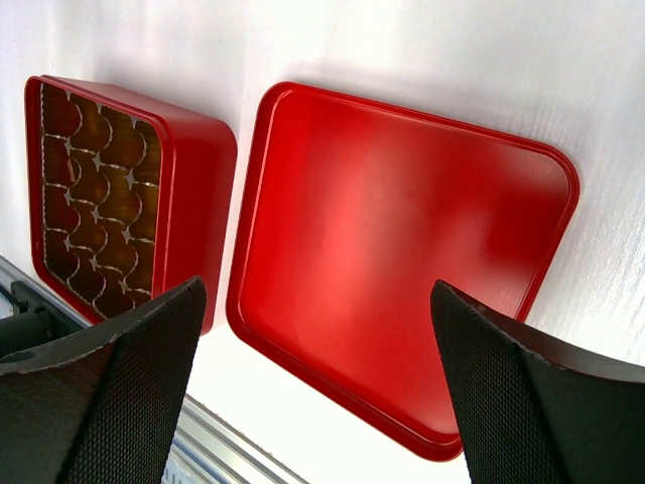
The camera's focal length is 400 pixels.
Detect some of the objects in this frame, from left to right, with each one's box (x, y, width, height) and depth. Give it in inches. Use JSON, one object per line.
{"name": "red box", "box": [25, 76, 212, 257], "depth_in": 11.4}
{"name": "red tray", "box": [227, 84, 352, 377], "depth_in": 9.3}

